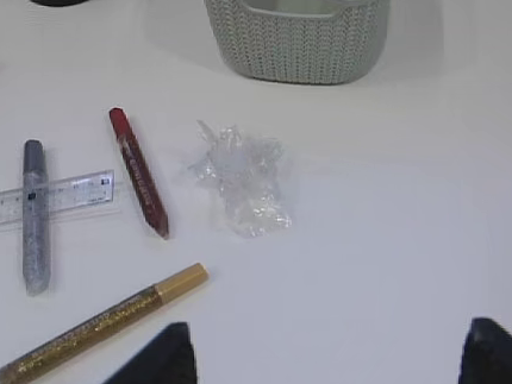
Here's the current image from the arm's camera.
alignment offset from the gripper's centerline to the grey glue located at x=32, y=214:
left: 0.191 meters, down: 0.089 meters
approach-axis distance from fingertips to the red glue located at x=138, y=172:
0.298 meters
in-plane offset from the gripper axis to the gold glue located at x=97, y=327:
left: 0.133 meters, down: 0.132 meters
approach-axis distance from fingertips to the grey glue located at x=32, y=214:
0.262 meters
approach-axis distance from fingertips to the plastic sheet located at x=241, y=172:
0.316 meters
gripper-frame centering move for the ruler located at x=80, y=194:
left: 0.162 meters, down: 0.079 meters
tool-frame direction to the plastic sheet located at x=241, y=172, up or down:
down
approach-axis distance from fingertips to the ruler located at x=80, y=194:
0.272 meters
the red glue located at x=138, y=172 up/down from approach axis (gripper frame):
down: 0.073 meters
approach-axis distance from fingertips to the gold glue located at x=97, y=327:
0.193 meters
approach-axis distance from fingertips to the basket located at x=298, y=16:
0.361 meters
